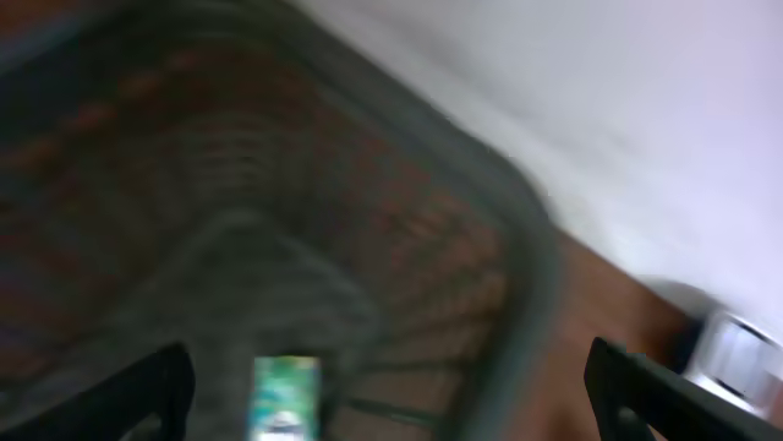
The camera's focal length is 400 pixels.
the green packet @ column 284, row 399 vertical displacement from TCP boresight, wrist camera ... 23 centimeters down
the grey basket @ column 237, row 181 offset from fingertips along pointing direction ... 29 centimeters
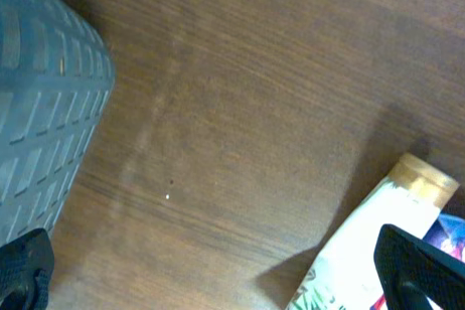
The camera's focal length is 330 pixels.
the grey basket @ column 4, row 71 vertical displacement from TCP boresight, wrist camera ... 4 centimeters up
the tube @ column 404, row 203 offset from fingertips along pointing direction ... 14 centimeters
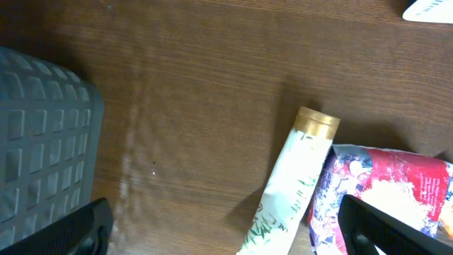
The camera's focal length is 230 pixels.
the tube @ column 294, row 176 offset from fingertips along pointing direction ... 15 centimeters
